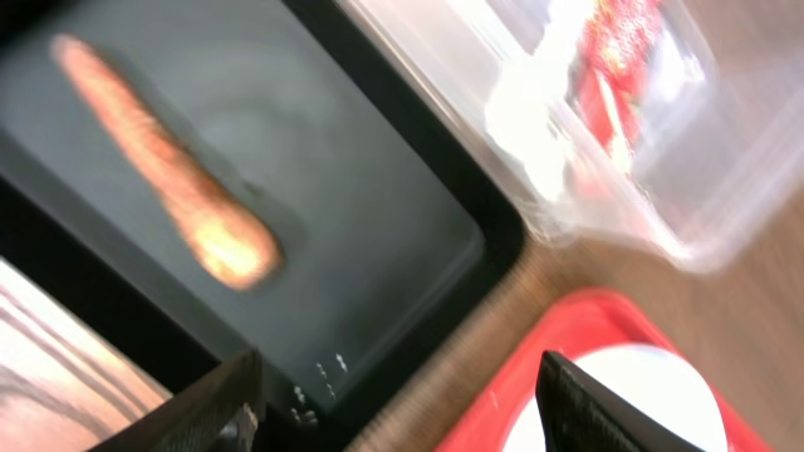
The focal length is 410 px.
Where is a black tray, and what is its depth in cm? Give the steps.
Pixel: (400, 239)
Endpoints: (97, 329), (365, 40)
Size in pixels = √((365 - 97)² + (329 - 40)²) = 394 px
Physical size ≈ 21.6 cm
Depth = focal length · physical size / size in pixels = 410 · 21.6 / 394 = 22.5 cm
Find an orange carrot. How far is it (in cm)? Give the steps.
Pixel: (228, 237)
Endpoints: (64, 71), (262, 276)
Size in pixels = √((262 - 64)² + (276 - 71)²) = 285 px
Physical size ≈ 14.4 cm
Depth = focal length · physical size / size in pixels = 410 · 14.4 / 285 = 20.7 cm
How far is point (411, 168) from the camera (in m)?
0.248
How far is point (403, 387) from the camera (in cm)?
25.5
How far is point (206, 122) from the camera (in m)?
0.220
